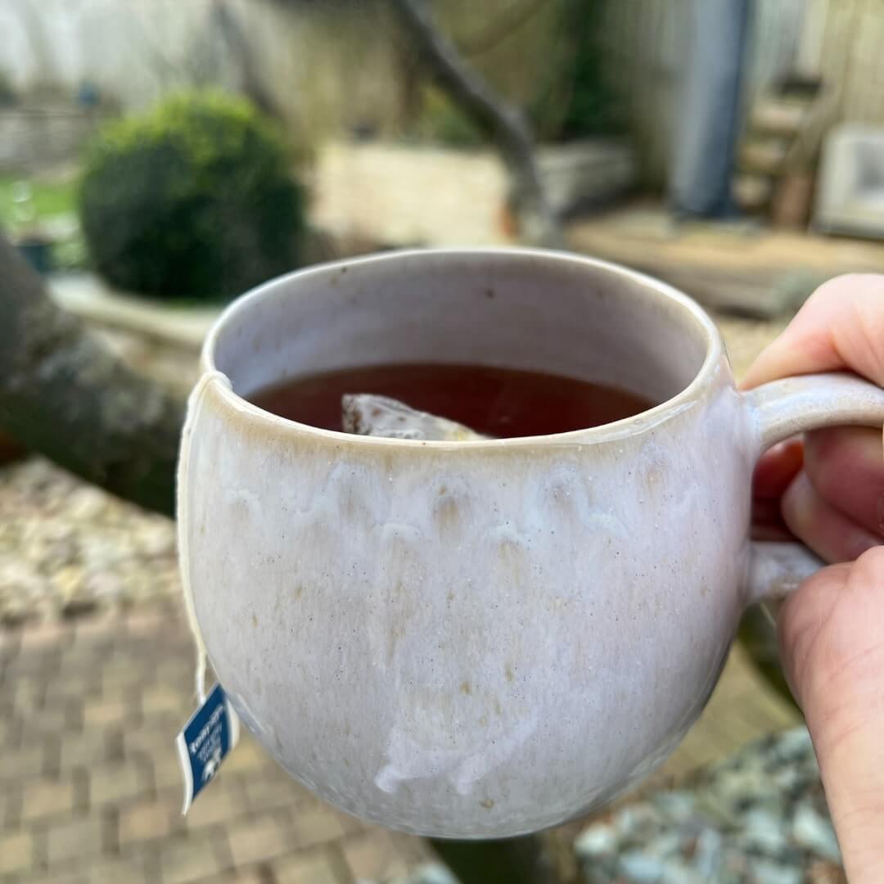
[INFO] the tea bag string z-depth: 23.4 cm
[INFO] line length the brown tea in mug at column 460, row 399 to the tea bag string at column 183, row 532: 6.5 cm
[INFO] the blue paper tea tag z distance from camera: 25.1 cm
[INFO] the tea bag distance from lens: 24.2 cm
